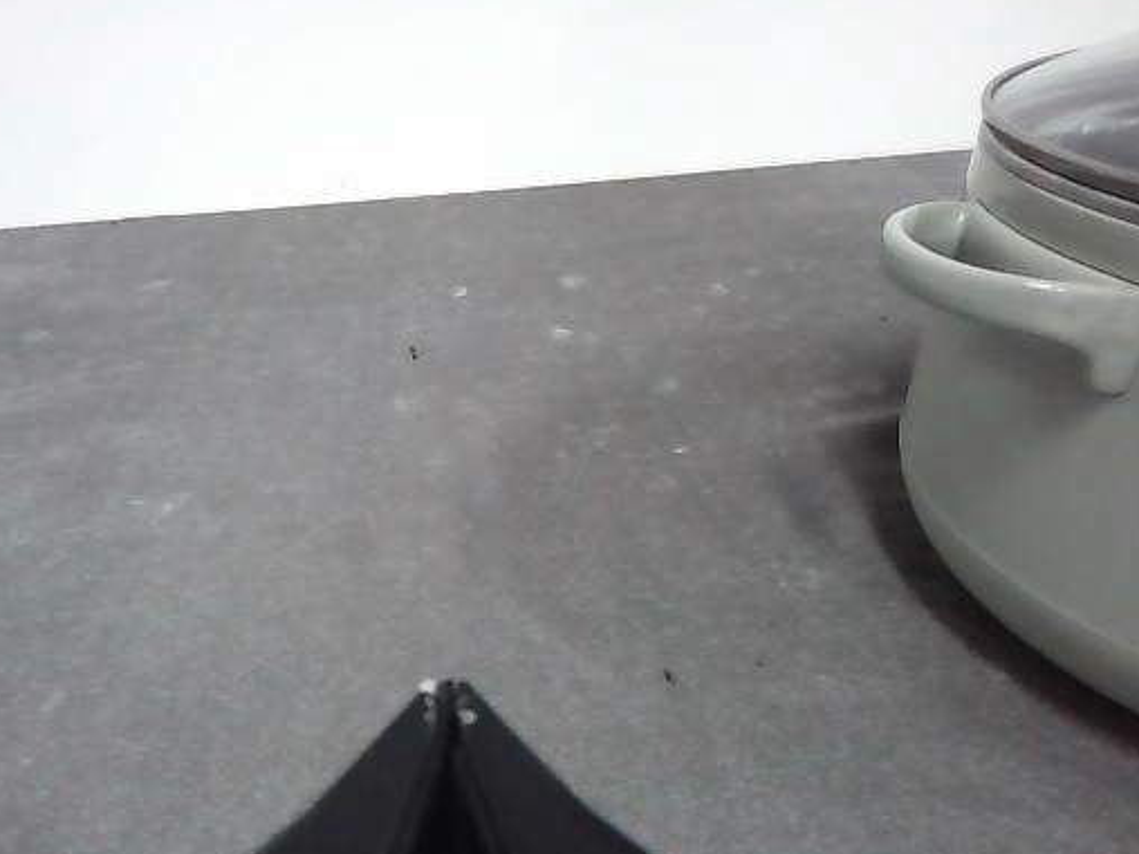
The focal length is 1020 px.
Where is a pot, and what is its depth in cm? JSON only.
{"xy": [1025, 409], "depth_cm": 25.7}
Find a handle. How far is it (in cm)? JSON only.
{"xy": [1099, 319], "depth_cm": 22.2}
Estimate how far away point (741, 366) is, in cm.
47.5
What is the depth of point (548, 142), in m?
0.731
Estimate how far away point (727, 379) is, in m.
0.465
